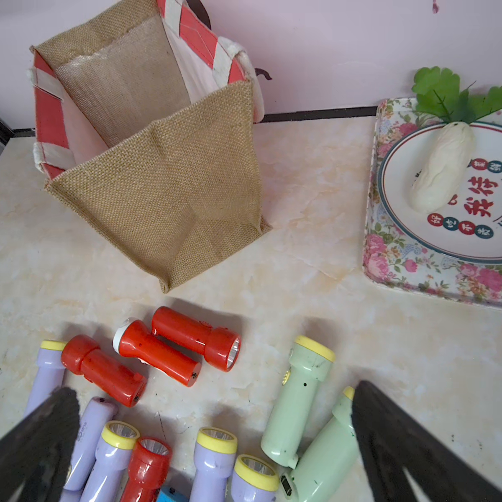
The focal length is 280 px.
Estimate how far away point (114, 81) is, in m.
0.402
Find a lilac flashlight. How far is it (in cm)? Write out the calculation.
Location: (120, 434)
Edge pixels: (96, 459), (125, 470)
Span in the image = √((125 − 96)² + (470 − 459)²) = 31 px
Actual span ≈ 3.6 cm
Distance from the camera = focal length × actual span ÷ span in the image = 280 × 3.6 ÷ 31 = 32.5 cm
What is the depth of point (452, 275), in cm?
34.5
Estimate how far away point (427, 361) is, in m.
0.318
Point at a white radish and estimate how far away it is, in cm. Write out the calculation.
Location: (438, 182)
Edge pixels: (423, 212), (466, 123)
Span in the image = √((466 − 423)² + (212 − 123)²) = 99 px
Actual span ≈ 12.2 cm
Distance from the camera = focal length × actual span ÷ span in the image = 280 × 12.2 ÷ 99 = 34.5 cm
